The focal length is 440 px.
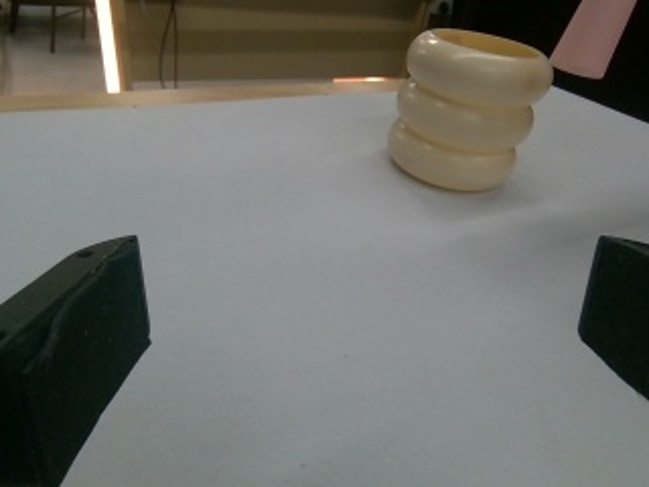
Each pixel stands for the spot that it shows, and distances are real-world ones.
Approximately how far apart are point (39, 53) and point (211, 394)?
10.215ft

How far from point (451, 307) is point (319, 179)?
0.142m

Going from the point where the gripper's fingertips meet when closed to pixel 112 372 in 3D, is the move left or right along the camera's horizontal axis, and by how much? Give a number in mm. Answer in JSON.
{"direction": "left", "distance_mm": 46}

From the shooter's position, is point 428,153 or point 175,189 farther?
point 428,153

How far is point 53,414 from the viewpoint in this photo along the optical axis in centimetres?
6.2

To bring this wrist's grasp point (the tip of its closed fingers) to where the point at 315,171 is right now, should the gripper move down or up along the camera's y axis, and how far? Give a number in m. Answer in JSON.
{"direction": "up", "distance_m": 0.057}

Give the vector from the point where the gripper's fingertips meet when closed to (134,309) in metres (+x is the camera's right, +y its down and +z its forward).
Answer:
(-0.045, 0.011, -0.026)

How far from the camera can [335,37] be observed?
1609 mm

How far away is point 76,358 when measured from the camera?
6.8 cm

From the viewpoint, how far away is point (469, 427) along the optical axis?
176 mm

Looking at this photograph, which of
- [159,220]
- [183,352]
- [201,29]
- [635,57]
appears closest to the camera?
[183,352]

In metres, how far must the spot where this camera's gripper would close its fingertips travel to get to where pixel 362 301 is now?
0.119

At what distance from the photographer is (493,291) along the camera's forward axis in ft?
0.818

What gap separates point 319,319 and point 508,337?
9.5cm

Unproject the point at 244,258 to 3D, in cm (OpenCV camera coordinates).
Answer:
(-4.4, 0.8, 24.1)

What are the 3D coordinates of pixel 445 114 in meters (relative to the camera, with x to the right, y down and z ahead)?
(0.084, -0.090, 0.309)

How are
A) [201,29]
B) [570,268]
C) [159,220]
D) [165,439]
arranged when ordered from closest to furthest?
[165,439]
[159,220]
[570,268]
[201,29]

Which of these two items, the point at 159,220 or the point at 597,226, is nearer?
the point at 159,220

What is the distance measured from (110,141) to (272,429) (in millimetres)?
264

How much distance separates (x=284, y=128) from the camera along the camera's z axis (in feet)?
1.292

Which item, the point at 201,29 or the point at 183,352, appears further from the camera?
the point at 201,29

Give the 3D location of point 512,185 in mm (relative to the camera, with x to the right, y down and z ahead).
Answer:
(154, -48, 364)

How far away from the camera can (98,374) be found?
74 millimetres

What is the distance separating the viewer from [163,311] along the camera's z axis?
0.662ft

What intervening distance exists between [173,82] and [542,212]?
4.682 feet

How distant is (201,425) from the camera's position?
161 mm

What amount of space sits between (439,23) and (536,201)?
1.633 m
